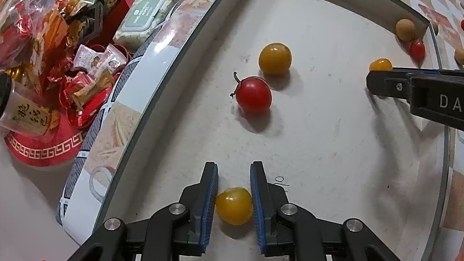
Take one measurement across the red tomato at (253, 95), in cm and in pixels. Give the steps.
Physical size ≈ 2.4 cm
Endpoints: (234, 91), (271, 99)
Size in the image = √((271 - 234)² + (99 - 91)²) = 38 px
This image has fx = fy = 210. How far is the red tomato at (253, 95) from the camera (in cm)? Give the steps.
Depth = focal length × physical size / size in the image = 210 × 2.4 / 38 = 13.3 cm
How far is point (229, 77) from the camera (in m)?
0.155
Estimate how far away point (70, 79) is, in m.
0.330
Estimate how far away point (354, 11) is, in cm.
18.4
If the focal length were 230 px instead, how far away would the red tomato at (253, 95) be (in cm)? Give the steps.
Depth = focal length × physical size / size in the image = 230 × 2.4 / 38 = 14.5 cm
